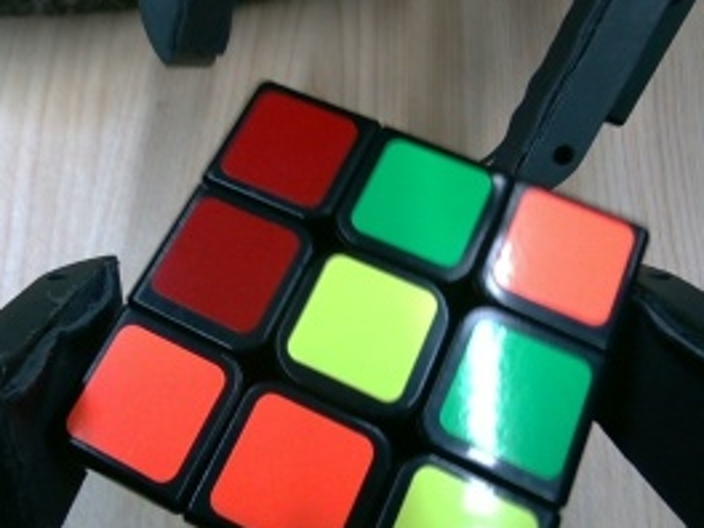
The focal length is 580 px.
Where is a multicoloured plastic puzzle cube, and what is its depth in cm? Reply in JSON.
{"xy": [342, 388], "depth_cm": 6.2}
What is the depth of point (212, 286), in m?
0.066
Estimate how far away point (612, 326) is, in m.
0.064
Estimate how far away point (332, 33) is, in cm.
15.6
